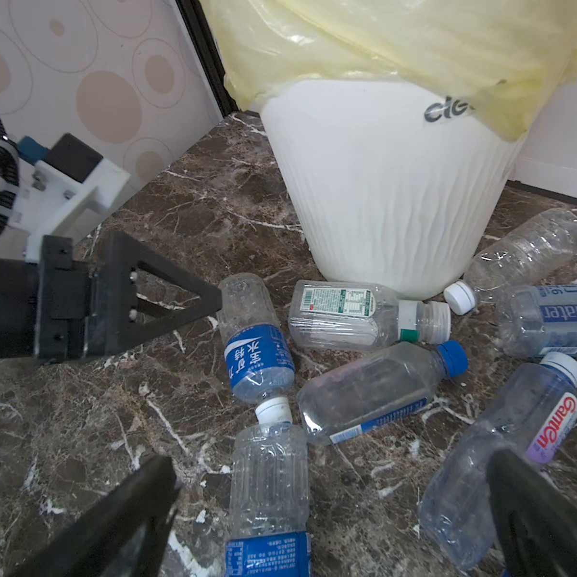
- In the image, which direction should the bottle located at column 385, row 385 be nudged to increase its distance from the white cap located at column 561, row 361, left or right?
- Left.
- Would shoving the bottle located at column 385, row 385 leftward bring it closer to the middle of the picture?
- Yes.
